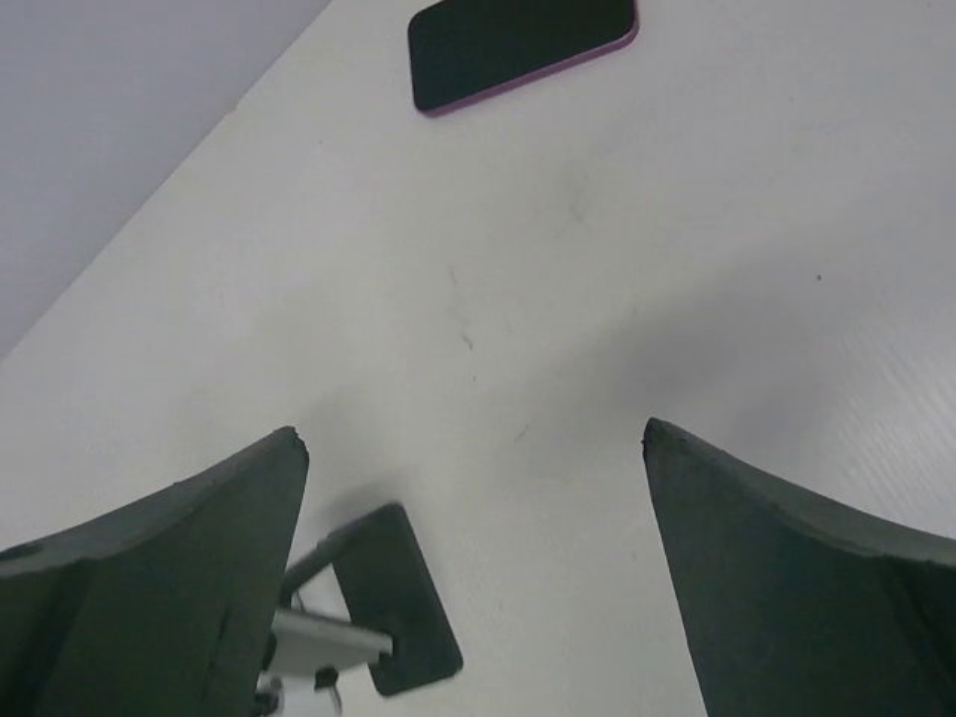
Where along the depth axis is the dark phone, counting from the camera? 36.1 cm
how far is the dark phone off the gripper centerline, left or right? left by 0.3 cm
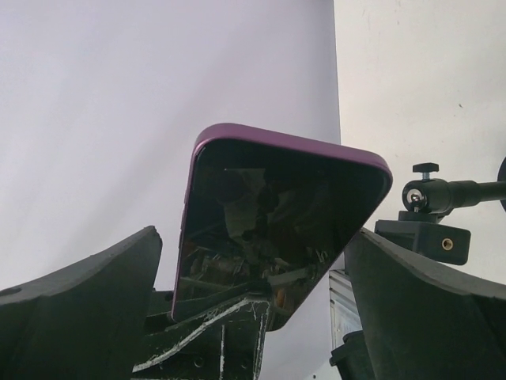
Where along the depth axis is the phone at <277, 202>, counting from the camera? 11.7 cm
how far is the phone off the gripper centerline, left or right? right by 1.0 cm
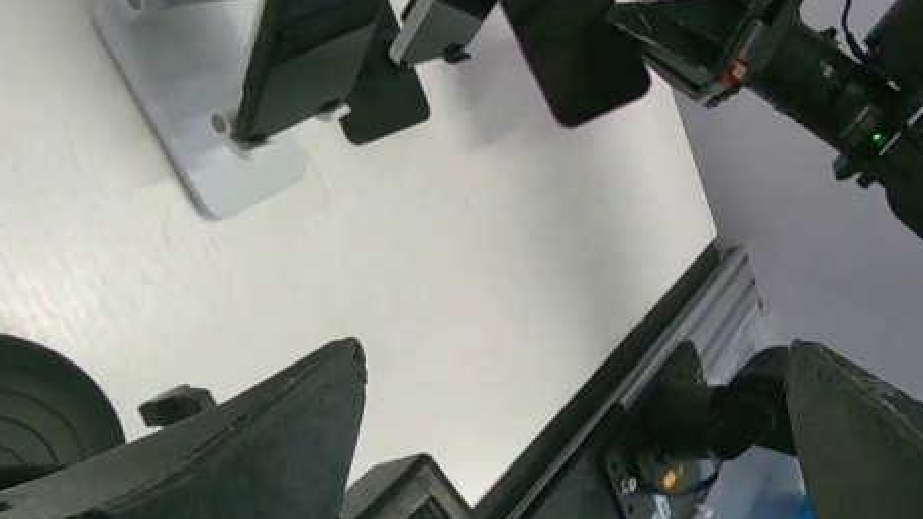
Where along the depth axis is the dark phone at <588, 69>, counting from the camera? 51.4 cm
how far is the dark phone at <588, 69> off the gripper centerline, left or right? right by 0.5 cm
